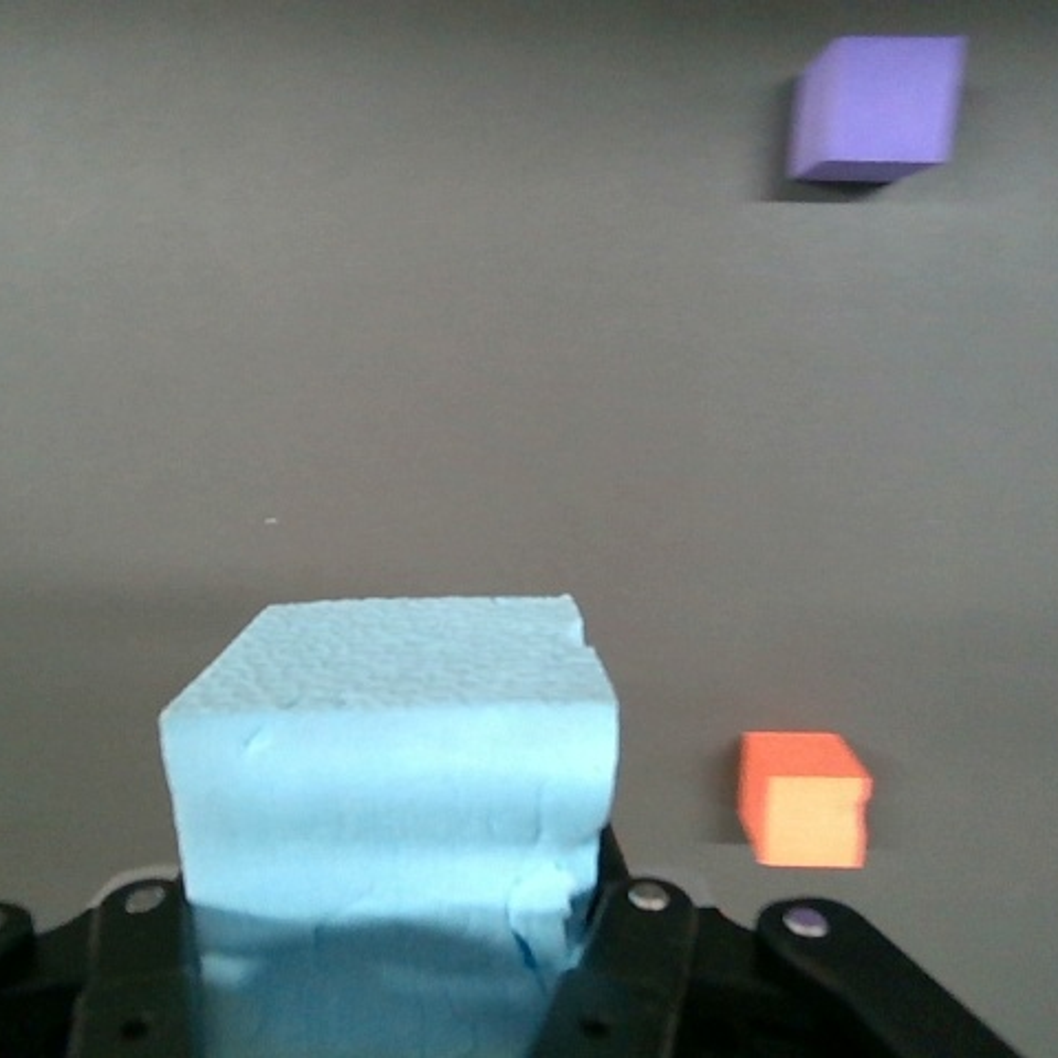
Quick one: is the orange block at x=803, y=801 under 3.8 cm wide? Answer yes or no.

no

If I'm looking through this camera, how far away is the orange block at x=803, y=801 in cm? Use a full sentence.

The orange block at x=803, y=801 is at a depth of 53.0 cm.

